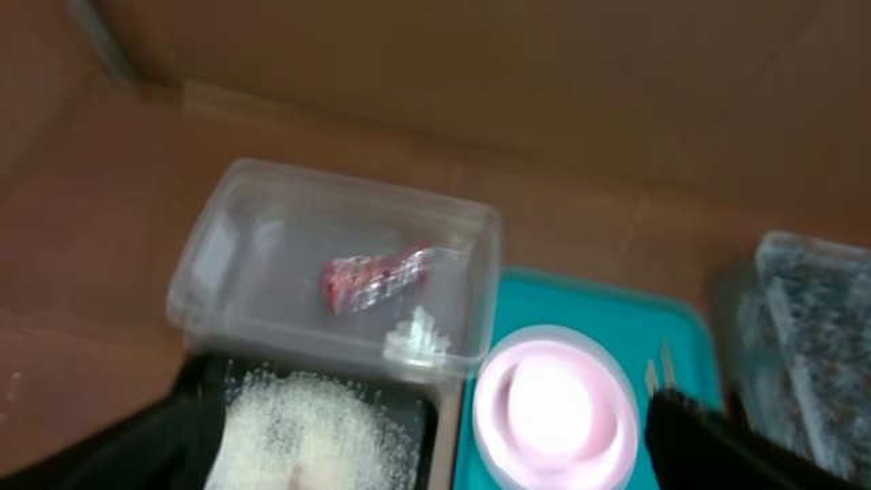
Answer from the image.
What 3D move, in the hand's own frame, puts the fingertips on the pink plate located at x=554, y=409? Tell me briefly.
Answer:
It needs 132 mm right, 308 mm down and 292 mm forward.
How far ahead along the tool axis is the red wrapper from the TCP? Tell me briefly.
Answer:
383 mm.
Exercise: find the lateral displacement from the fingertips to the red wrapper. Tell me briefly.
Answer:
86 mm left to line up with the red wrapper.
